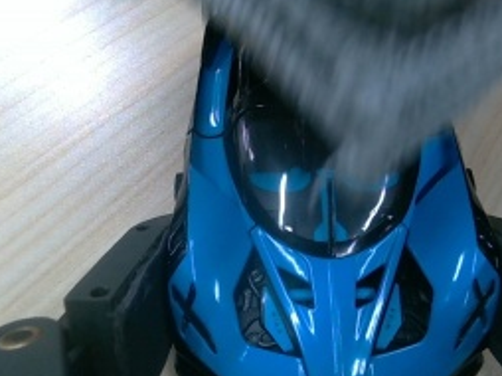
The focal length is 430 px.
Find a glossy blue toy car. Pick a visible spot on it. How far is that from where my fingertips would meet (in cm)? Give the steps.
Where the fingertips would meet: at (319, 244), depth ≈ 11.4 cm
Glossy blue toy car: at (336, 282), depth ≈ 7.6 cm
Forward = object depth - fingertip depth = 7.6 - 11.4 = -3.8 cm
Right of the fingertips ≈ 0.0 cm
Down from the fingertips ≈ 0.4 cm
Straight-line distance = √(forward² + right² + down²) = √((-3.8)² + 0.0² + 0.4²) = 3.8 cm
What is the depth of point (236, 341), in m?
0.073
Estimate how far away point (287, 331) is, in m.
0.074
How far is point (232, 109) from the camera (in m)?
0.089
